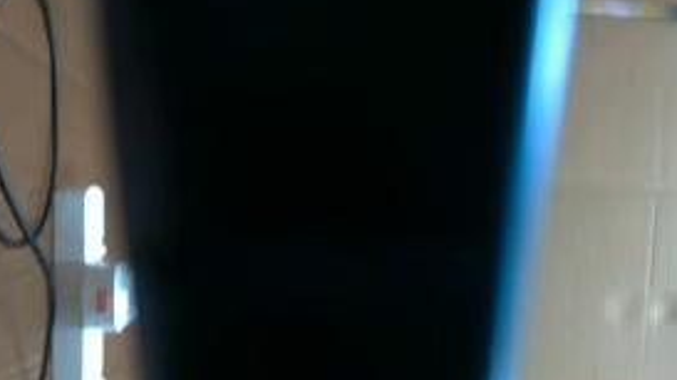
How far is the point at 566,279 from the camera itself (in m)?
1.048

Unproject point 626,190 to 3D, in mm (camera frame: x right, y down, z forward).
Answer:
(371, 2, 1046)

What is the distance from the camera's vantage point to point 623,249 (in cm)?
104.7

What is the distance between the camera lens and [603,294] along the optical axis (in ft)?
3.437

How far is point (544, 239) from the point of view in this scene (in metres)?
1.050

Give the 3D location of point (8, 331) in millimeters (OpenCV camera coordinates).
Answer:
(-209, 90, 502)

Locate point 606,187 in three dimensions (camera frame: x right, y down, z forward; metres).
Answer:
(0.345, -0.001, 1.046)

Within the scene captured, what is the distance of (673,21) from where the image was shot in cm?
104.3

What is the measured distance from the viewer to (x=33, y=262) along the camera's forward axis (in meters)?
0.544

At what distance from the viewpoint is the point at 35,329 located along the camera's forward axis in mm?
551

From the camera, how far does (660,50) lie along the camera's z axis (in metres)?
1.043

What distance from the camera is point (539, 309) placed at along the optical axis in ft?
3.444
